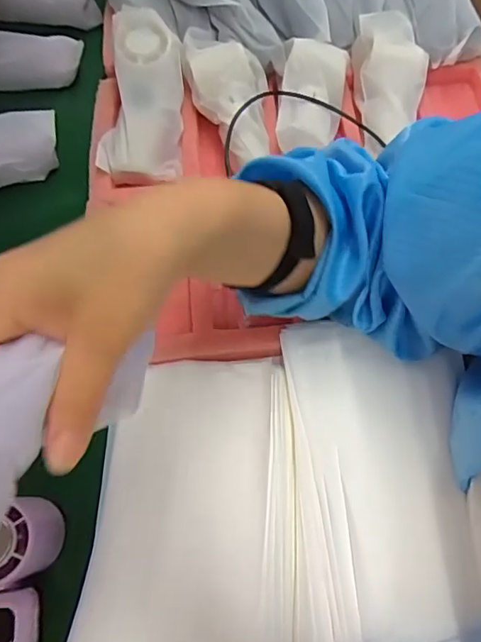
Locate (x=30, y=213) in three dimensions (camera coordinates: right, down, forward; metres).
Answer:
(-0.217, -0.111, 0.540)

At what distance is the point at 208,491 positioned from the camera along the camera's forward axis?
346 mm

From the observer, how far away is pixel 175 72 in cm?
47.7

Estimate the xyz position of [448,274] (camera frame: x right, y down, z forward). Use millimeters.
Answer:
(119, -25, 263)

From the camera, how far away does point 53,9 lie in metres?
0.602

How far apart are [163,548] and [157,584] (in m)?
0.022

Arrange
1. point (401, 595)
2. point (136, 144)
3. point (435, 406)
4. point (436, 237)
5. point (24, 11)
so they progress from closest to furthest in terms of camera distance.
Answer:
point (436, 237)
point (401, 595)
point (435, 406)
point (136, 144)
point (24, 11)

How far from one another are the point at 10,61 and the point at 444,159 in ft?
1.603

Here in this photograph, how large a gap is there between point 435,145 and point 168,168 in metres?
0.278

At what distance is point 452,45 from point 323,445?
448 mm

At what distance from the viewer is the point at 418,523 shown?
0.309 m

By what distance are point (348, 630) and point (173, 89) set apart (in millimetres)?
469

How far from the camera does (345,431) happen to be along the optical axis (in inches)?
13.64

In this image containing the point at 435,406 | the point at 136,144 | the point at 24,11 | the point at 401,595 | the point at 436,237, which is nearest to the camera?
the point at 436,237

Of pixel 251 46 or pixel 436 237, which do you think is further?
pixel 251 46

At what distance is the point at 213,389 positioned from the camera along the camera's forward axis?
1.212ft

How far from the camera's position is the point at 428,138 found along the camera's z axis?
283mm

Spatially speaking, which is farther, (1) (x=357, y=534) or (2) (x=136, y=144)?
(2) (x=136, y=144)

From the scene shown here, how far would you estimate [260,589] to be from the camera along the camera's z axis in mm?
312

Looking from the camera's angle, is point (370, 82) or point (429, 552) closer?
point (429, 552)

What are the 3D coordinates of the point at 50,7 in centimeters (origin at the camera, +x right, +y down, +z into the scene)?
(-21.5, -36.1, 60.0)

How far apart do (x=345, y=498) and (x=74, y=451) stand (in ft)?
0.660

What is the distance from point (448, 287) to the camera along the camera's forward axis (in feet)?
0.884
